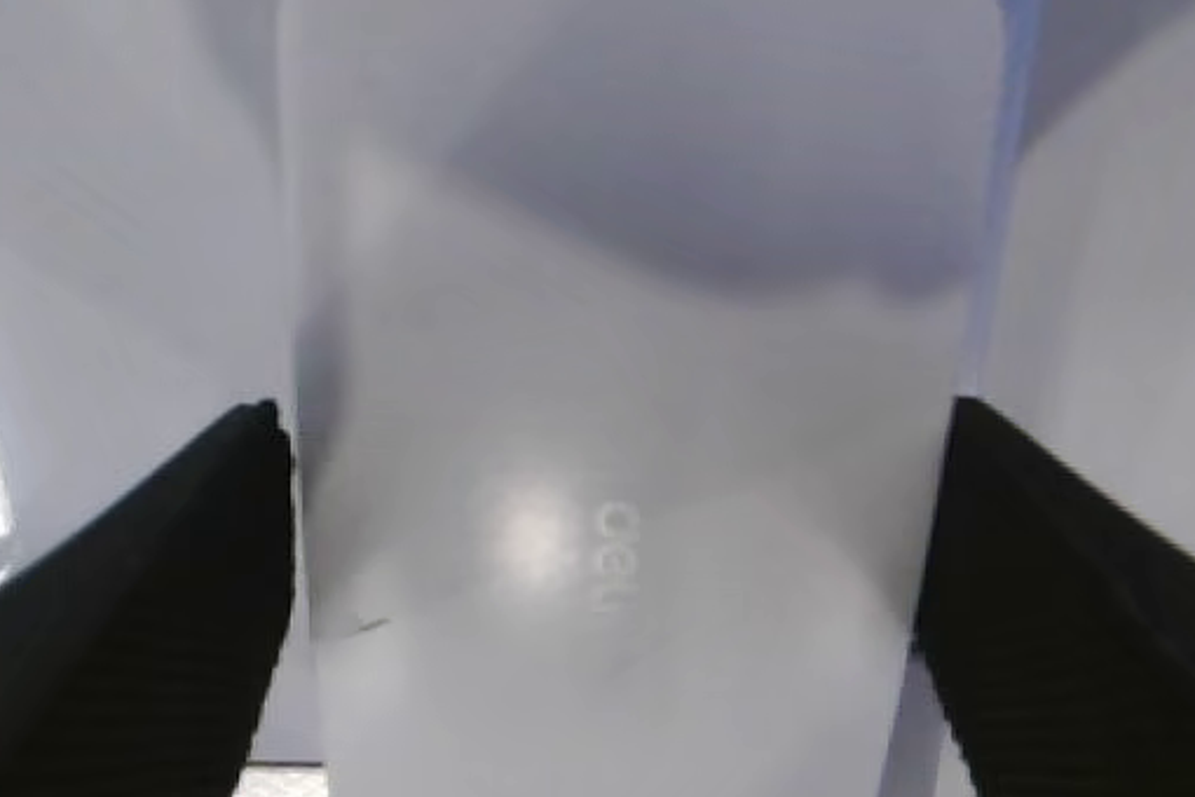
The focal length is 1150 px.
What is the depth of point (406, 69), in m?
0.099
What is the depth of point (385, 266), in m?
0.104
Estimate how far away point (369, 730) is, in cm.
12.5
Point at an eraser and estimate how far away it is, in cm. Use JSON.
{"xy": [629, 322], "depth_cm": 10.5}
